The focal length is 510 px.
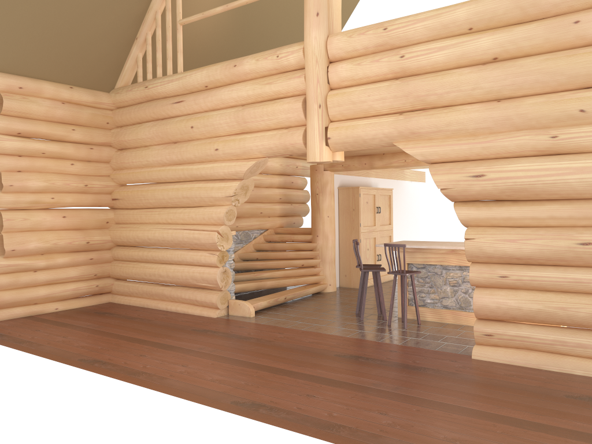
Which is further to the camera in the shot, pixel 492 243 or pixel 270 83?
pixel 270 83

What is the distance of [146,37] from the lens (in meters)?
10.3

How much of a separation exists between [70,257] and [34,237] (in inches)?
33.0

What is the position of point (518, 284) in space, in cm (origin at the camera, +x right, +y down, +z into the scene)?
(266, 74, 611)

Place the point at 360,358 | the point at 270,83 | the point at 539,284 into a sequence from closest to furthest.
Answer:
the point at 539,284 < the point at 360,358 < the point at 270,83

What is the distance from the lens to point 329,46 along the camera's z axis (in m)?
7.58

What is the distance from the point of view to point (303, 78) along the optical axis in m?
7.89

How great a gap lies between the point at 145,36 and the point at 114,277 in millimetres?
4982

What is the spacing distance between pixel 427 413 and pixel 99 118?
8695 mm

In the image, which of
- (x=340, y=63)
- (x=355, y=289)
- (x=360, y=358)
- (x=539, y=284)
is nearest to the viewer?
(x=539, y=284)

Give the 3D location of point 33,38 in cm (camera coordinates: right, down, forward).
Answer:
(-462, -323, 901)

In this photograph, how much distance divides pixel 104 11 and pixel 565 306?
902cm

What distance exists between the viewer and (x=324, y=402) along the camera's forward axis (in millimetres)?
4995

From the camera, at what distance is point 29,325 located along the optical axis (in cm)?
867

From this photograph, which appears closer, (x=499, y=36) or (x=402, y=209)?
(x=499, y=36)

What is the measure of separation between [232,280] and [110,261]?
10.2 feet

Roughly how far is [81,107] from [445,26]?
7.17 meters

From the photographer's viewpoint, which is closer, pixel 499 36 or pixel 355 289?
pixel 499 36

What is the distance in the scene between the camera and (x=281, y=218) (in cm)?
1253

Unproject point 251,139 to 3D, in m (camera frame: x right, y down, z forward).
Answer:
(-0.73, -1.37, 8.48)

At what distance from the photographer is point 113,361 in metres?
6.49

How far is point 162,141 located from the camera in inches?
391

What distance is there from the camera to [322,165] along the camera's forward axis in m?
11.6
